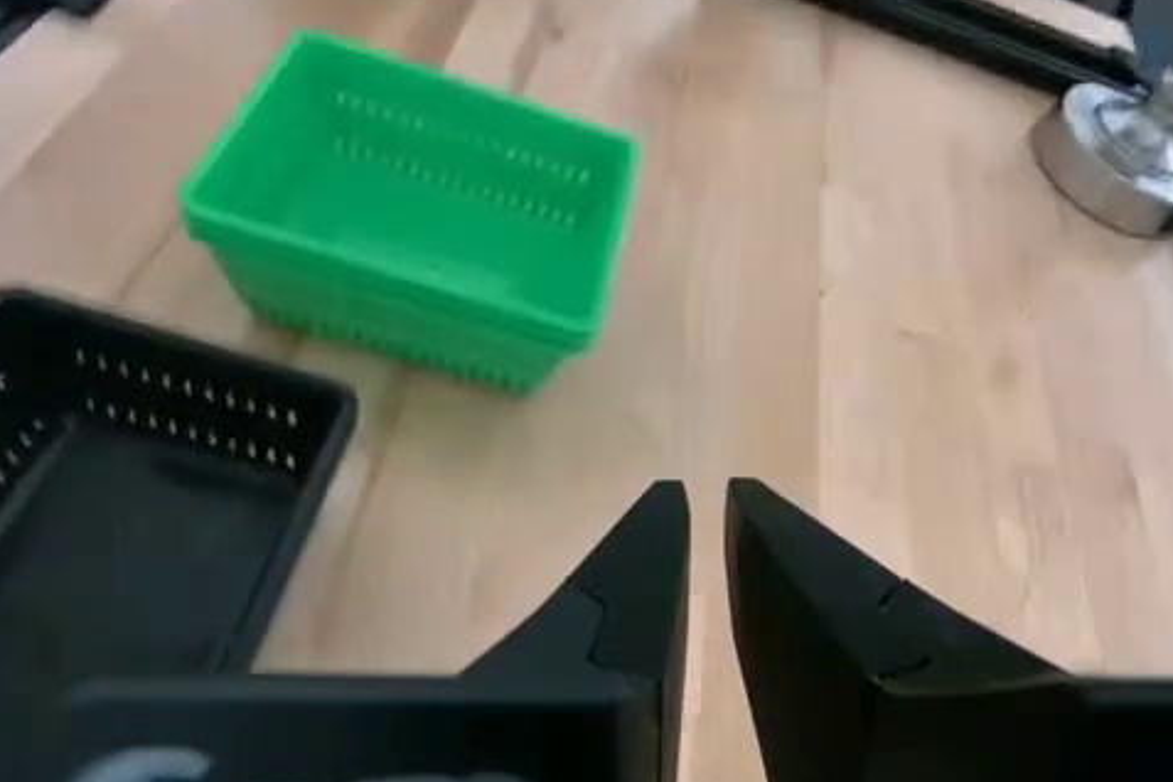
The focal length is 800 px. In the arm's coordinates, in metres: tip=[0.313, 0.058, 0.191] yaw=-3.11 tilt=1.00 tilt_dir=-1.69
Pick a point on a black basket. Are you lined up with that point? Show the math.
Black basket: at (84, 478)
Spot straight below the gripper: (523, 761)
Offset right in the image ~ -0.159 m
Offset up in the image ~ 0.079 m
Image right, in the arm's axes = (cos(yaw), sin(yaw)) = (cos(-3.11), sin(-3.11)) = (-1.000, -0.032)
Image up, in the arm's axes = (-sin(yaw), cos(yaw)) = (0.032, -1.000)
Move = offset right * image right + offset up * image up = -0.159 * (-1.000, -0.032) + 0.079 * (0.032, -1.000) = (0.162, -0.074) m
New position = tip + move = (0.313, 0.058) + (0.162, -0.074) = (0.475, -0.016) m
Distance to move = sqrt(0.162**2 + (-0.074)**2) = 0.178 m
Lined up (within 0.02 m)? 0.178 >= 0.02, so no
